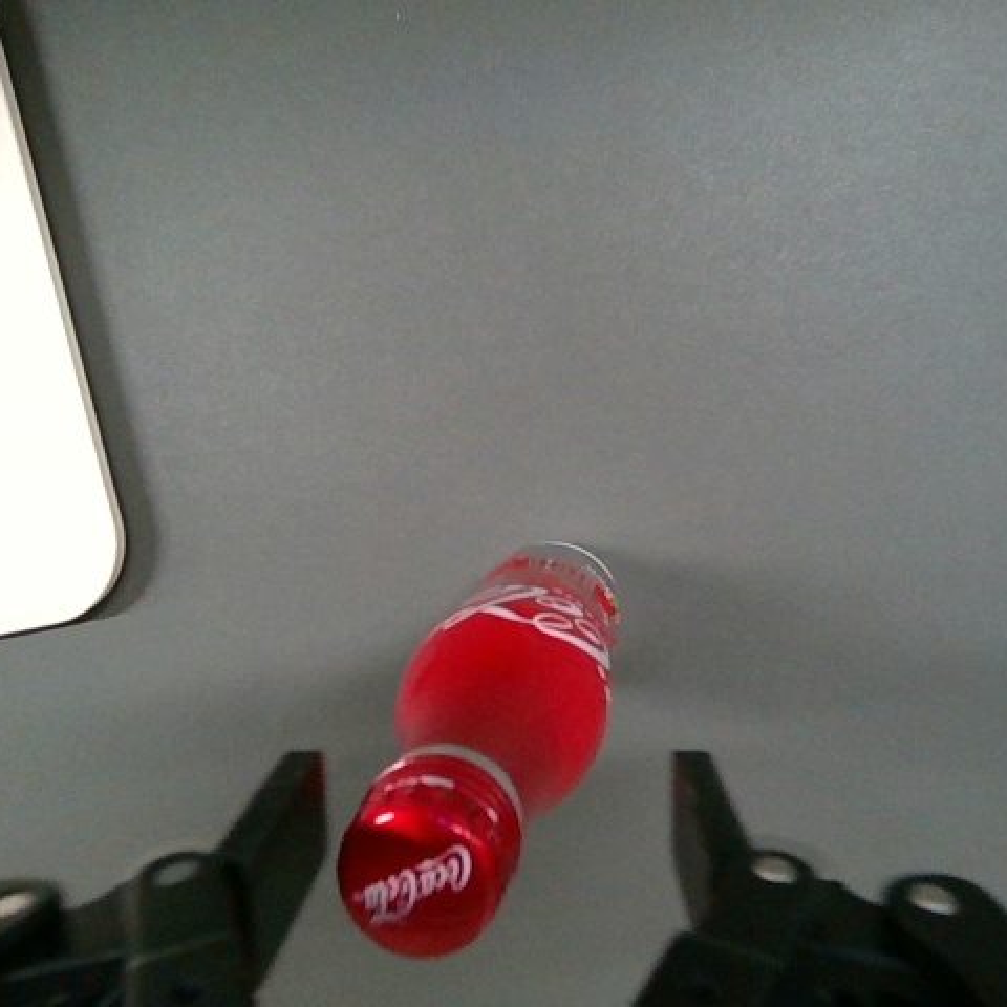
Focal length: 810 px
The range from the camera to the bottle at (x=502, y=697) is 16.9 cm.
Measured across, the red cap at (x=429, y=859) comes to 2.5 cm.
